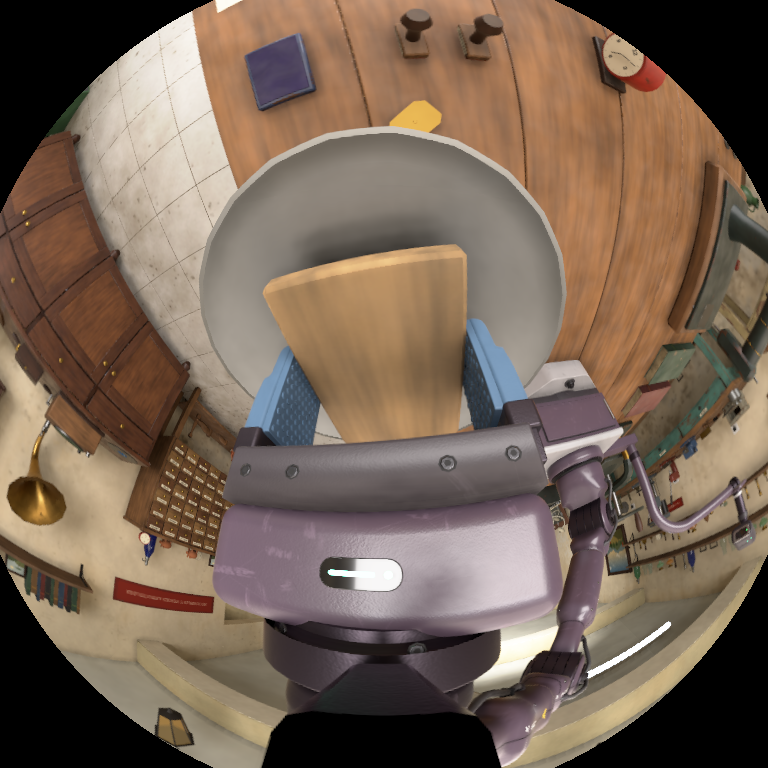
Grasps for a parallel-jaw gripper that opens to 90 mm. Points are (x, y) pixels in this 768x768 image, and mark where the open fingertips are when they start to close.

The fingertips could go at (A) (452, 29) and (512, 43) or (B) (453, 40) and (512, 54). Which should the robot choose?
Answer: A

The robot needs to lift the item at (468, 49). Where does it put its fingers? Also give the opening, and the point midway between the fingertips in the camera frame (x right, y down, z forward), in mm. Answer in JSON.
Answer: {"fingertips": [[455, 36], [508, 32]], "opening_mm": 65, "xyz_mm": [98, -346, 48]}

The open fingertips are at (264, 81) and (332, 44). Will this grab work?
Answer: No

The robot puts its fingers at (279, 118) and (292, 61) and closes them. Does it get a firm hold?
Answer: No

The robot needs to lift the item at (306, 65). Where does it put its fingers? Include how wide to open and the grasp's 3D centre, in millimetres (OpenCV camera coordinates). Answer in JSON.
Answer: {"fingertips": [[246, 86], [318, 58]], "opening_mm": 90, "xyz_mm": [-116, -353, 102]}

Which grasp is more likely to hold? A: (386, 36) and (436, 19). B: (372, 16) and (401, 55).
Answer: A

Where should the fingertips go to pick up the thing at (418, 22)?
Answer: [[388, 26], [440, 34]]

